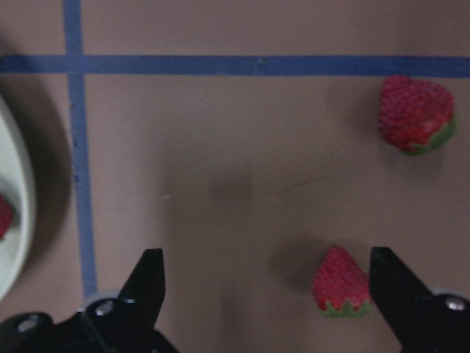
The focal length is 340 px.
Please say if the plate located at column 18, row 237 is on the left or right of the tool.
Left
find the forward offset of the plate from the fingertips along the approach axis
3.2 centimetres
